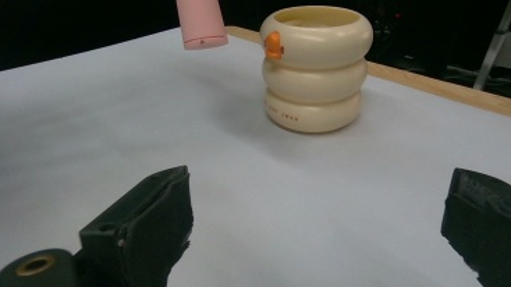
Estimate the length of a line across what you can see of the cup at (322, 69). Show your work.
True size: about 9.6 cm
Endpoints: (262, 69), (366, 69)
Apparent size = 366 - 262 = 104 px
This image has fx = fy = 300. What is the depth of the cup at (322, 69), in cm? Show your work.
Distance from the camera = focal length * true size / apparent size = 300 * 9.6 / 104 = 27.7 cm
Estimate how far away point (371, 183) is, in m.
0.245
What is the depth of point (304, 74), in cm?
26.1
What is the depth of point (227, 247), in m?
0.200
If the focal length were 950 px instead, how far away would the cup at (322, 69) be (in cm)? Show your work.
Distance from the camera = focal length * true size / apparent size = 950 * 9.6 / 104 = 87.7 cm
